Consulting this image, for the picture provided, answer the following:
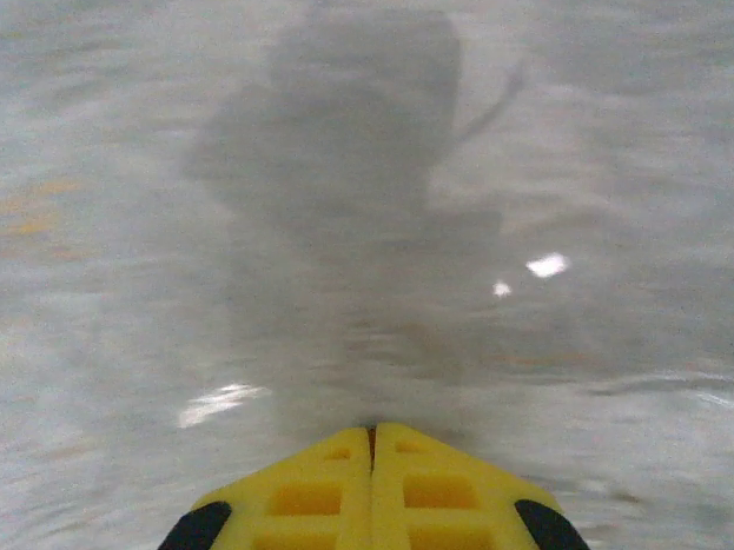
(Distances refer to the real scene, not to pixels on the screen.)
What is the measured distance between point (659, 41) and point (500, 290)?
0.148ft

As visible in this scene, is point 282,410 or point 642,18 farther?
point 282,410

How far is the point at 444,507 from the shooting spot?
7.3cm

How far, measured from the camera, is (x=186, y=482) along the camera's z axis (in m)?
0.098

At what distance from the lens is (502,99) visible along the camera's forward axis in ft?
0.234

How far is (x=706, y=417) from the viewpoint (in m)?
0.094

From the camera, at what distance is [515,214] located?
78 mm

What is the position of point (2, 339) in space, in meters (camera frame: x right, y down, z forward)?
(-0.068, 0.012, 0.085)

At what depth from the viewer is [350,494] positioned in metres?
0.067

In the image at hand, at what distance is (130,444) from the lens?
0.309 ft

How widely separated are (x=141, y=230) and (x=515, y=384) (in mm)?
75

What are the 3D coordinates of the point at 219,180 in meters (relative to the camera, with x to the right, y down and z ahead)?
(-0.024, -0.015, 0.075)

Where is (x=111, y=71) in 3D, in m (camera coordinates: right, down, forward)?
(-0.039, -0.031, 0.069)

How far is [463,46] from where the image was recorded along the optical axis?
0.069m

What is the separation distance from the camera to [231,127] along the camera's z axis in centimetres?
7.2

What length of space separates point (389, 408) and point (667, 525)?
0.240ft

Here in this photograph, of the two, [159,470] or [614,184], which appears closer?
[614,184]

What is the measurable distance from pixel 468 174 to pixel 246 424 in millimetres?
64

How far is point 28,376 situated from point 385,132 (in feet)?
0.268

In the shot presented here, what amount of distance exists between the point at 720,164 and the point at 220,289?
0.286 ft
